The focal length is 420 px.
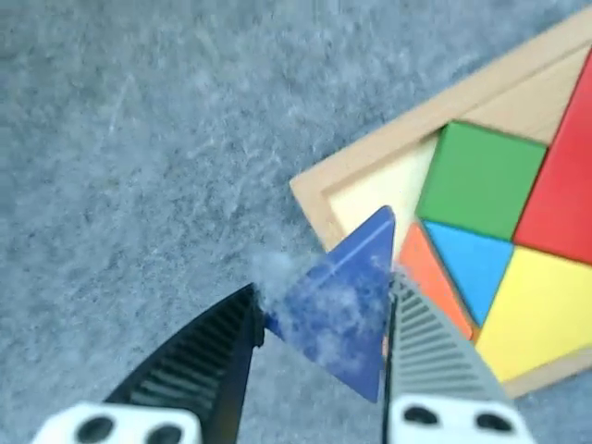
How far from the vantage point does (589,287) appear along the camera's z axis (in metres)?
0.158

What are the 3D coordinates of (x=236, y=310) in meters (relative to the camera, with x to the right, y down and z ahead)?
(-0.016, 0.024, 0.114)

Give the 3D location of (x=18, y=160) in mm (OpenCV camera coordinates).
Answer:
(-114, -25, 172)

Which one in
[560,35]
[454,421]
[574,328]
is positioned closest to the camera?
[454,421]

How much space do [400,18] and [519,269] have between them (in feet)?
0.335

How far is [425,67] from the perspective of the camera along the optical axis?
15.3 cm

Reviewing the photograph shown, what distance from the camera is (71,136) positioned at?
169 millimetres

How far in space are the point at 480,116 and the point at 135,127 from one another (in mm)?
129

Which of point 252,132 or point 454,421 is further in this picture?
point 252,132

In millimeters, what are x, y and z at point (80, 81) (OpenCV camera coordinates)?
(-84, -54, 163)

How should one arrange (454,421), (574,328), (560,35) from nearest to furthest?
(454,421), (560,35), (574,328)

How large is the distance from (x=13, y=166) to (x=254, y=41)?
0.112 m

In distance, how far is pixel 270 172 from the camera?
16.6 centimetres

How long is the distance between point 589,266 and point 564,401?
0.211ft

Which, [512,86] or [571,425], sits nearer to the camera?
[512,86]

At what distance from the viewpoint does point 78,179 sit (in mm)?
173

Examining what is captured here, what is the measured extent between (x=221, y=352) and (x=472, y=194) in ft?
0.347

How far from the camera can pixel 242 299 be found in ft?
0.390

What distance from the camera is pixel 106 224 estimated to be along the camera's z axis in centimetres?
17.6

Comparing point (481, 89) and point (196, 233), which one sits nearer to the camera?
point (481, 89)

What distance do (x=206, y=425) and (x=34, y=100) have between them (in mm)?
151

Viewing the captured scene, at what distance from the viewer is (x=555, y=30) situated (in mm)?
139

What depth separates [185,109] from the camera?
163 mm
